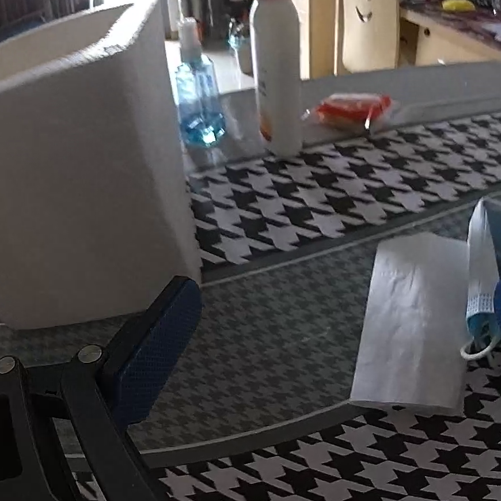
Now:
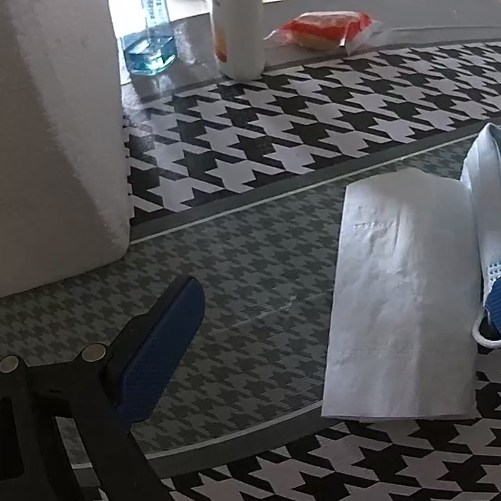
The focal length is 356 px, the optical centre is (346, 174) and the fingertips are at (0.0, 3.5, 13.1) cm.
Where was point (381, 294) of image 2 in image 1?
[397, 321]
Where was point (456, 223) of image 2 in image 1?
[457, 272]
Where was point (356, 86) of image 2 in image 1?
[378, 163]
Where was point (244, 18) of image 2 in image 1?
[286, 107]
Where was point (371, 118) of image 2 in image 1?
[389, 191]
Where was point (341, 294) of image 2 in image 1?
[369, 321]
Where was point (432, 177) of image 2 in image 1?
[438, 238]
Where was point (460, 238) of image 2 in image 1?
[459, 282]
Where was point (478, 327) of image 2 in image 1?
[465, 348]
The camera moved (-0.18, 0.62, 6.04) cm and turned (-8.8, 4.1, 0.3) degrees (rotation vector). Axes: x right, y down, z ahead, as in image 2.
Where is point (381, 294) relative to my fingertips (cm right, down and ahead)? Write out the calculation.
In image 1: (397, 321)
Lens distortion: too large to triangulate
Estimated depth ~ 13.4 cm
Right of the camera ~ 1.4 cm
Down from the camera ~ 4.7 cm
From the fingertips = (right, down, depth) - fingertips = (1.4, 4.7, 13.4) - (0.0, 3.5, 13.1) = (1.4, 1.2, 0.3) cm
Between the fingers? maybe
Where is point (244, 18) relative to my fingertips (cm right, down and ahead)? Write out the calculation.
In image 1: (286, 107)
Lens distortion: too large to triangulate
Estimated depth ~ 22.5 cm
Right of the camera ~ -7.2 cm
Down from the camera ~ -11.0 cm
From the fingertips = (right, down, depth) - fingertips = (-7.2, -11.0, 22.5) - (0.0, 3.5, 13.1) = (-7.2, -14.5, 9.4) cm
Between the fingers? no
